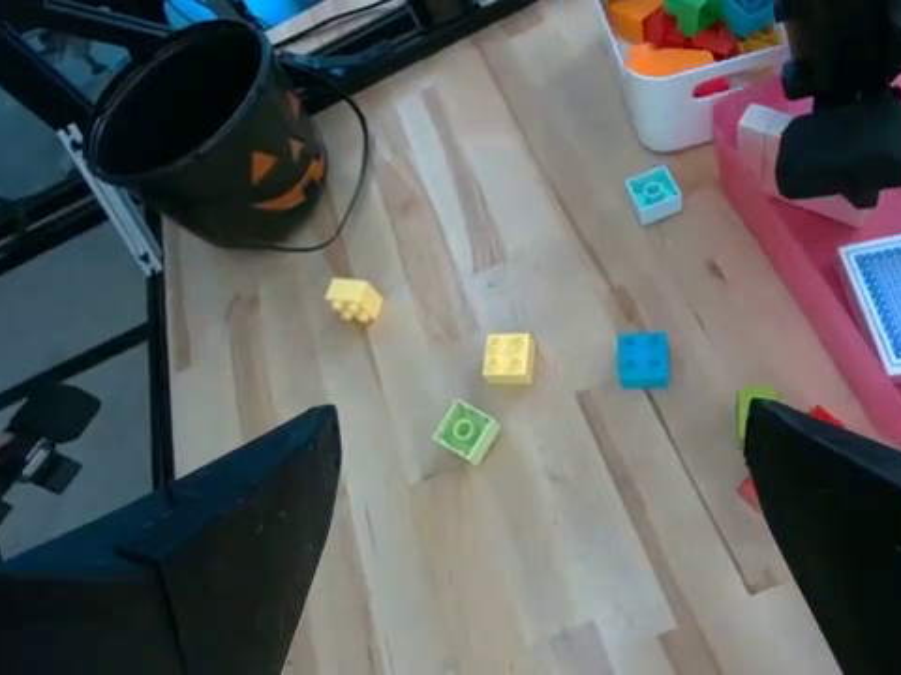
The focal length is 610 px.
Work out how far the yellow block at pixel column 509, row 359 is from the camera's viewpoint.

42.8cm

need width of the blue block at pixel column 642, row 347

3.4cm

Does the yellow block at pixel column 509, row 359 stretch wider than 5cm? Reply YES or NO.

NO

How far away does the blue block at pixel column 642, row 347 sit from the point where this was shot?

40.2cm

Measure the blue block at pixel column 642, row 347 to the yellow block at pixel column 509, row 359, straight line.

9.1cm

